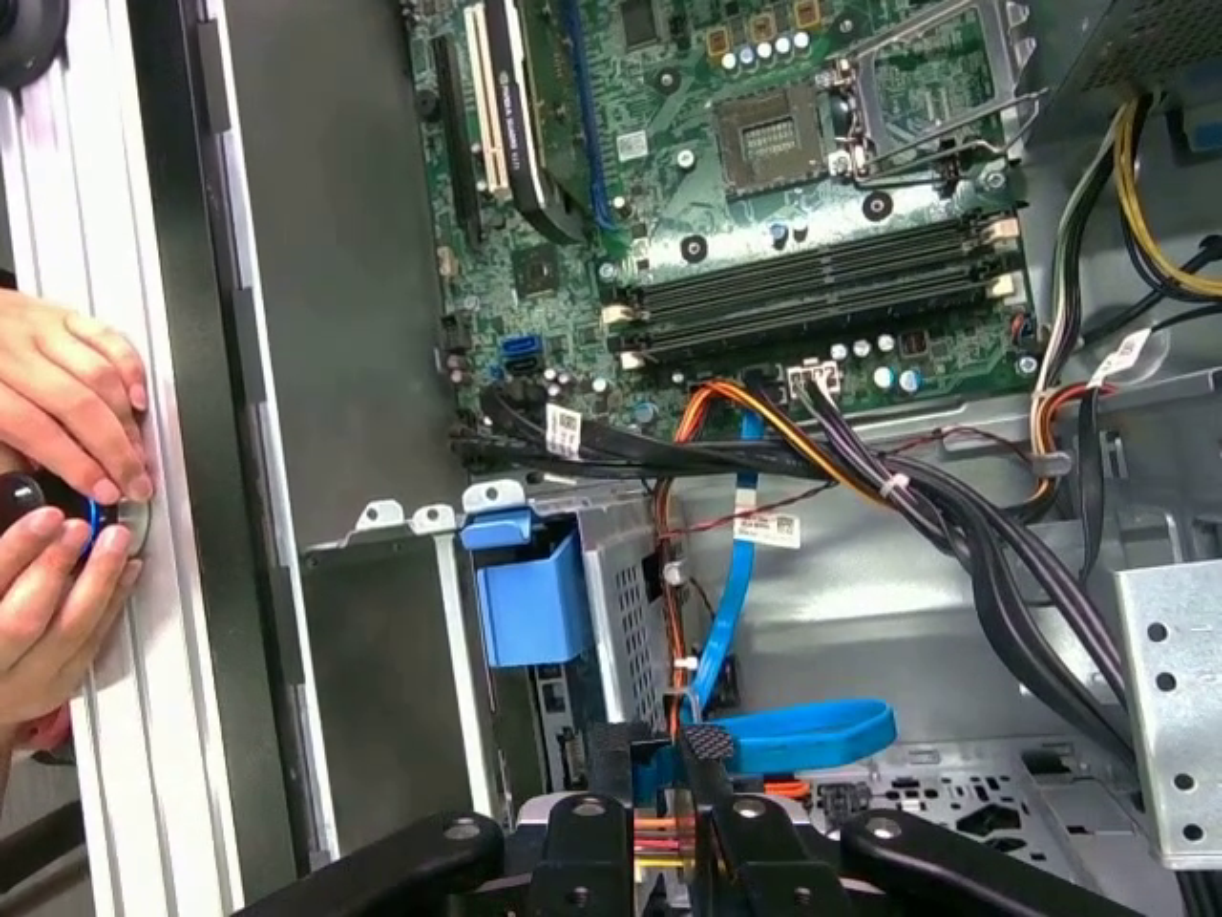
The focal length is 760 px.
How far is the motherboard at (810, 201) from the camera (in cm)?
32.5
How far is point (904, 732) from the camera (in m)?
0.32
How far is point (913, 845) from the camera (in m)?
0.10
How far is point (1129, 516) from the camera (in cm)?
22.4
